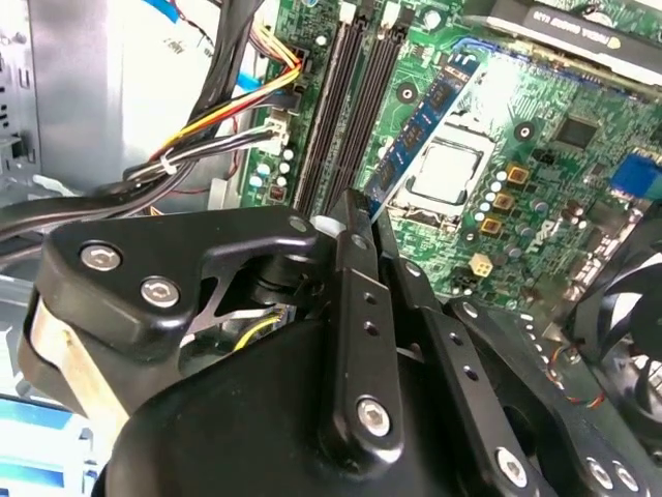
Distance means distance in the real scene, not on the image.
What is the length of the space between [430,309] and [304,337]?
0.122 feet

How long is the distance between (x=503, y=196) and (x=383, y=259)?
6.17 inches

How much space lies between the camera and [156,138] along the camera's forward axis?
0.882ft

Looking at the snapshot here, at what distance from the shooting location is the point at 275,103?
20.1 cm

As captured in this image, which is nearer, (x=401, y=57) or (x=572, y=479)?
(x=572, y=479)

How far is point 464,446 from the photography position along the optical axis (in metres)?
0.070

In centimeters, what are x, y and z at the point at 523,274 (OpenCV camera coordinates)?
(14.0, 2.1, 29.4)

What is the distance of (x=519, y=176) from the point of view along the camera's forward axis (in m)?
0.251

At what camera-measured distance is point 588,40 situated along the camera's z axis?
15.5 cm

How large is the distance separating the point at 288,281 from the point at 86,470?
0.139 meters

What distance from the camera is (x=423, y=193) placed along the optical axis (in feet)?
0.851

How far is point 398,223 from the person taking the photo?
0.276 meters

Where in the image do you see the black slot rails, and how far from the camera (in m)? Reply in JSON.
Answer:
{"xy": [336, 98], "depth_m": 0.231}

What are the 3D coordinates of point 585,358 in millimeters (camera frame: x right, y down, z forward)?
(145, 64, 230)

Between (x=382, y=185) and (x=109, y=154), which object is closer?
(x=382, y=185)

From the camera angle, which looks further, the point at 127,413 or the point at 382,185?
the point at 382,185

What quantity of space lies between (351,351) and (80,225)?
57mm

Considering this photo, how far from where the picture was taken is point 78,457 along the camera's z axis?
0.167m
